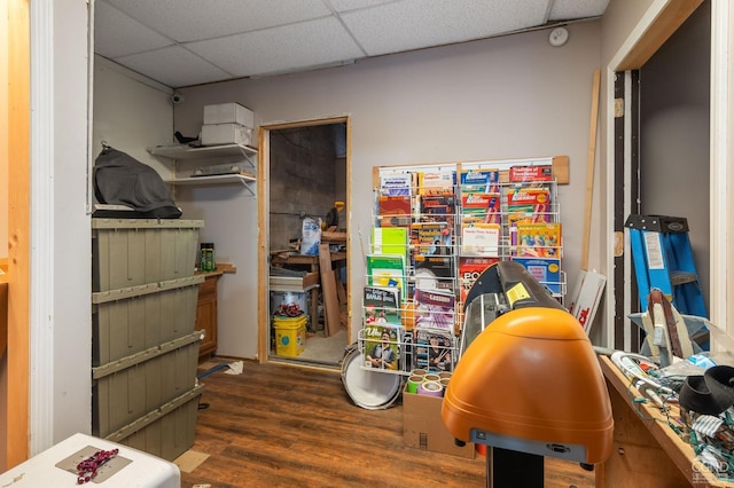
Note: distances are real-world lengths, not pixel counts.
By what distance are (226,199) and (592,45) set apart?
10.2 feet

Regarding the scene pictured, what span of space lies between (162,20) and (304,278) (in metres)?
2.31

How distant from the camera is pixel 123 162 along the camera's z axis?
1.94 m

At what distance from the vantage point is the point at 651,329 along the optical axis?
34.7 inches

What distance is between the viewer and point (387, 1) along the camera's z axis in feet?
6.51

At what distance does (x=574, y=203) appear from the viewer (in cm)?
231

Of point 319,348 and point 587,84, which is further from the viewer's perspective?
point 319,348

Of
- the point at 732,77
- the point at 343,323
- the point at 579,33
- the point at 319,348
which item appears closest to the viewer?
the point at 732,77

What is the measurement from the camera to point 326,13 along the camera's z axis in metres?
2.09

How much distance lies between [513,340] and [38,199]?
1.62 metres

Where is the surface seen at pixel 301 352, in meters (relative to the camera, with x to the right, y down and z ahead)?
(-0.65, 1.07, 3.31)

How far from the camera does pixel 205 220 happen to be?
3250 millimetres

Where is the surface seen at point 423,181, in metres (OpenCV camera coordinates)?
(0.43, -0.47, 2.55)

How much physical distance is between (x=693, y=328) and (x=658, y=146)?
1.64m

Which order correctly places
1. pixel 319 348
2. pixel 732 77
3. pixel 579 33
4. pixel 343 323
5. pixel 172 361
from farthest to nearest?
pixel 343 323
pixel 319 348
pixel 579 33
pixel 172 361
pixel 732 77

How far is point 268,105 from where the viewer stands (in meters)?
3.04

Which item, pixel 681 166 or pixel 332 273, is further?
pixel 332 273

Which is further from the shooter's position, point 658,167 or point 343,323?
point 343,323

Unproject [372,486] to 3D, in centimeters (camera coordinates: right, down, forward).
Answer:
(2, 115, 160)

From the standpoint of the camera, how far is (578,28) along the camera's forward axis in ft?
7.39

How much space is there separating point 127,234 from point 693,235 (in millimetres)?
2982

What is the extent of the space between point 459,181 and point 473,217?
0.95 ft

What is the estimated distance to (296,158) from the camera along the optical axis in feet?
13.9
